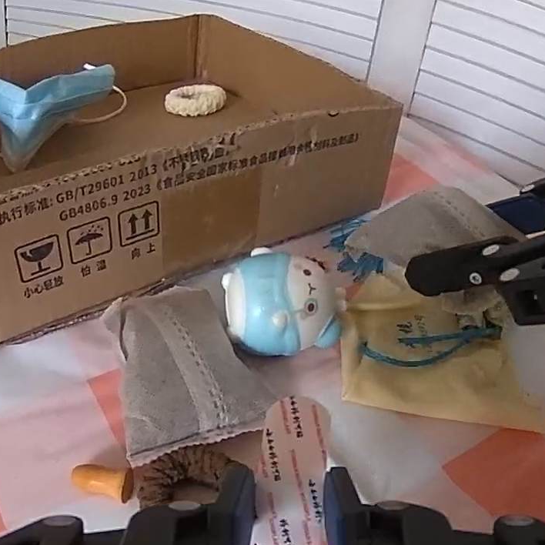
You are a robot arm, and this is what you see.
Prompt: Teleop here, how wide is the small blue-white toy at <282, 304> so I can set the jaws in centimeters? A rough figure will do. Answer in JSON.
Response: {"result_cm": 5}

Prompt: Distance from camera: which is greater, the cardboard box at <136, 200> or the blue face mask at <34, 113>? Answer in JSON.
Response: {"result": "blue face mask"}

